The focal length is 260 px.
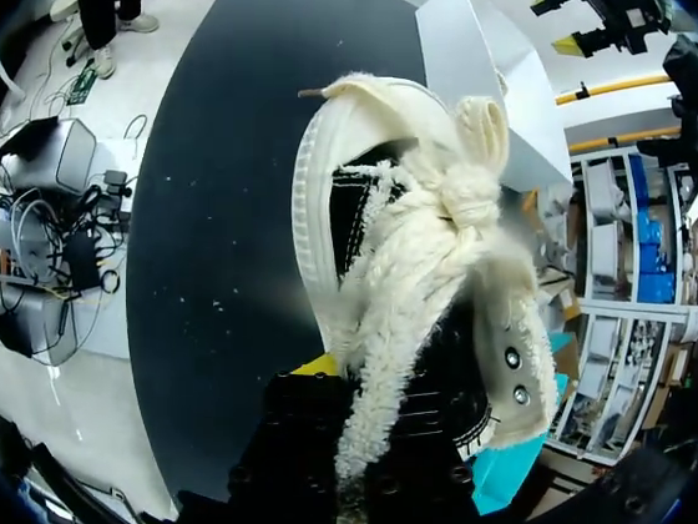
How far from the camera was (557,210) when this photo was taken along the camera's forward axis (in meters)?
1.771

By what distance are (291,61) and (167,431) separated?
483 millimetres

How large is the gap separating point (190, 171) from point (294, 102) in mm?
146

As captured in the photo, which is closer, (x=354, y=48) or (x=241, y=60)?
(x=241, y=60)

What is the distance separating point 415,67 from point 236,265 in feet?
1.376

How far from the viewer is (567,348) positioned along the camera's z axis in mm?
1137

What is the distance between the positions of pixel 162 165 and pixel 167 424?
29.0cm

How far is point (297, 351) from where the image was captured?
0.282 metres

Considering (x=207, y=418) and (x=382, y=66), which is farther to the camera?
(x=382, y=66)

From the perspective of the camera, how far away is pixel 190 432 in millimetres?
221

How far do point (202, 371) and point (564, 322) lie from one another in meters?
2.400

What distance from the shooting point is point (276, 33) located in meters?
0.250

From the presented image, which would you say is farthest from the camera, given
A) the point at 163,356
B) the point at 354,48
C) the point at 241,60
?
the point at 354,48

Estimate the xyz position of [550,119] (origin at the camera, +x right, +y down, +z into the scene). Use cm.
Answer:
(44.6, -31.3, 39.2)

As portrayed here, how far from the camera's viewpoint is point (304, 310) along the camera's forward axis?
28.5 centimetres

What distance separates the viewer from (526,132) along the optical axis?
45.7cm

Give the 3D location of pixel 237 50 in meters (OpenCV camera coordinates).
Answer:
(-0.144, -0.265, 0.231)

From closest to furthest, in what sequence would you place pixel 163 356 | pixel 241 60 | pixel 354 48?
pixel 163 356 < pixel 241 60 < pixel 354 48

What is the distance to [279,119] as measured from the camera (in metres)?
0.264

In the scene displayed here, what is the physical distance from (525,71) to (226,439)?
92.2 cm

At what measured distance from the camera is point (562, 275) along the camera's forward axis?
1.267 m

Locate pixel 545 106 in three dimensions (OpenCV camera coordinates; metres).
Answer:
(0.444, -0.349, 0.394)

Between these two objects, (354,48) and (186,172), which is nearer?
(186,172)
